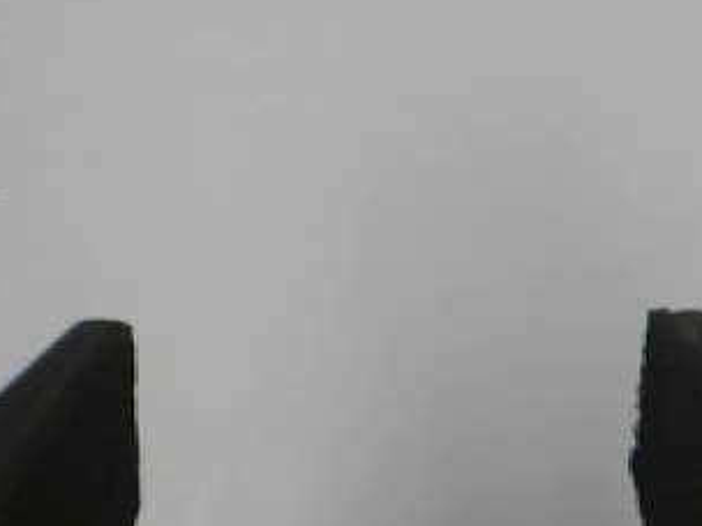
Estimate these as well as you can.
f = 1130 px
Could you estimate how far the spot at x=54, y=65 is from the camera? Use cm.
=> 45.7 cm or so.
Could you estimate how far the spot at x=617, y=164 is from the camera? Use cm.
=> 42.5 cm or so.
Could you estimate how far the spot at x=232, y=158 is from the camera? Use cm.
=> 43.1 cm or so.
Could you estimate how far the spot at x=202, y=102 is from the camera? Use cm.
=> 44.5 cm or so.
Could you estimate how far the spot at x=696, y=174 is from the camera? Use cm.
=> 42.1 cm or so.
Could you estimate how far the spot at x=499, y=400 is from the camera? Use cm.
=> 37.8 cm or so.
